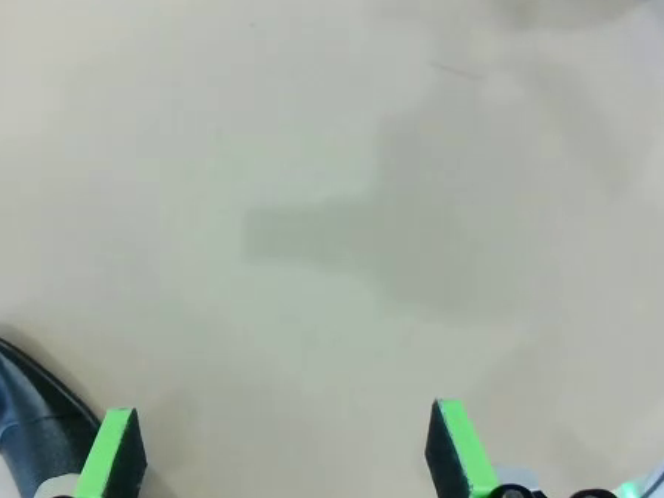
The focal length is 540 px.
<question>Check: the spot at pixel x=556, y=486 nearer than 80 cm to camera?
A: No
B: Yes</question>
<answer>B</answer>
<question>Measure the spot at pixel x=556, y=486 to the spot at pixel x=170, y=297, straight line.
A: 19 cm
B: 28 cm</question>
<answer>B</answer>
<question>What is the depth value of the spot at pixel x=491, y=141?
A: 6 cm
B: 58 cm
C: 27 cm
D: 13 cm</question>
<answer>C</answer>
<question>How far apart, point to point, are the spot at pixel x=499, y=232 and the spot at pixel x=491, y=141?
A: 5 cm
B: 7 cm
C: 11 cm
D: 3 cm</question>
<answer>A</answer>
